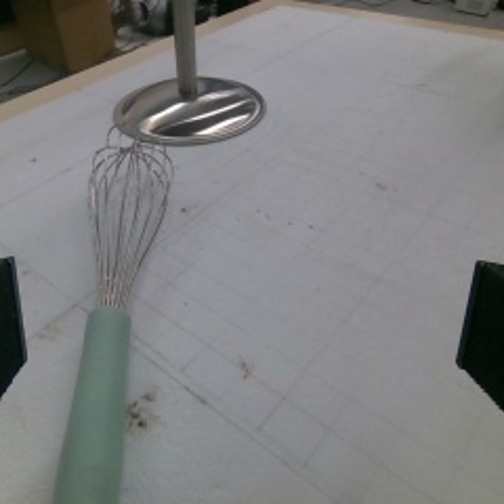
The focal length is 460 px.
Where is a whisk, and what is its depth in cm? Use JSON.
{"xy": [131, 175], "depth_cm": 36.8}
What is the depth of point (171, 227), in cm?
31.5
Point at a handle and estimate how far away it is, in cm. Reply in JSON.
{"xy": [89, 477], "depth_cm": 17.2}
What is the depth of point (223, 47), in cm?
58.0
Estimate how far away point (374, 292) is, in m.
0.261
